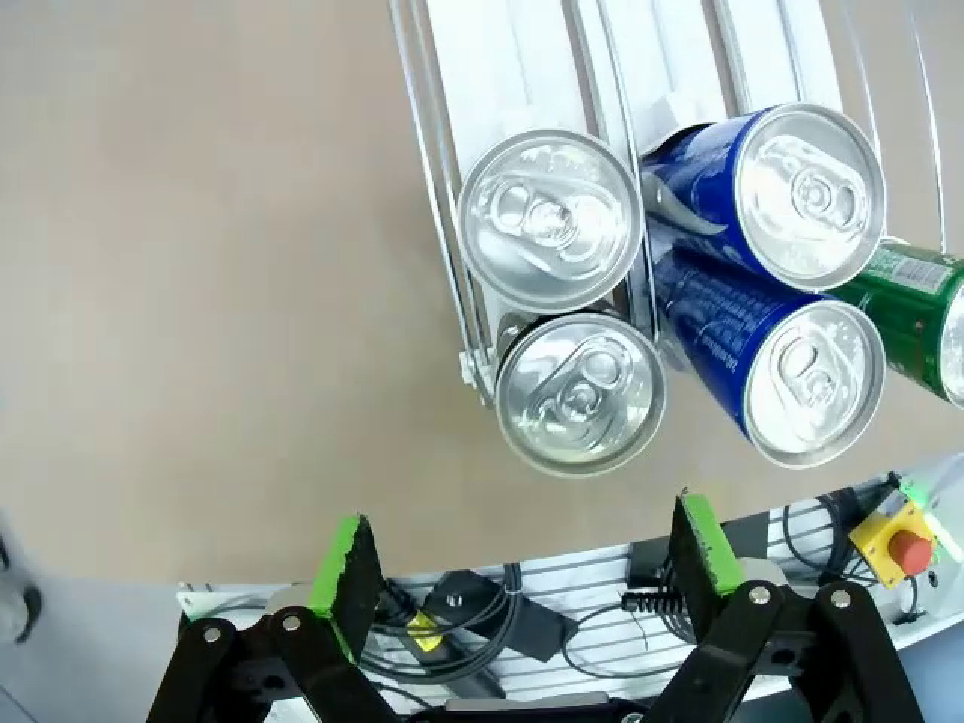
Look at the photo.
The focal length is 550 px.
**Checking: how far is the red stop button at (902,550) from my camera right now? No need to be exact.**
approx. 38 cm

**Is the breadth of the silver can tops at (580,392) smaller than 3 cm? Return a boolean.**
false

**What depth would a depth sensor at the camera report for the silver can tops at (580,392)? No need to be exact.**
approx. 16 cm

